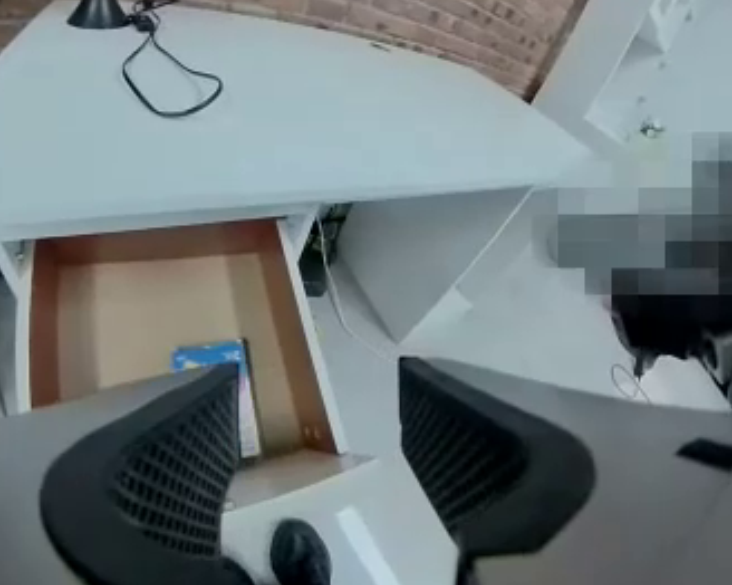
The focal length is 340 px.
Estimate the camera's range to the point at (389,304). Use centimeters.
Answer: 113.0
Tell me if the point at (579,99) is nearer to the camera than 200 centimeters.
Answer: Yep.
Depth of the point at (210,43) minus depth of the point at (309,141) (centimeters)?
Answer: 7.4
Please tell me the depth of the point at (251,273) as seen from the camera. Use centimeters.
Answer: 46.5
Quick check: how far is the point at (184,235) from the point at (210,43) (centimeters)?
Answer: 29.7
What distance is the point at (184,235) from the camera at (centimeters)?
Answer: 37.7
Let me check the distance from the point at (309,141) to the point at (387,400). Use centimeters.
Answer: 86.6
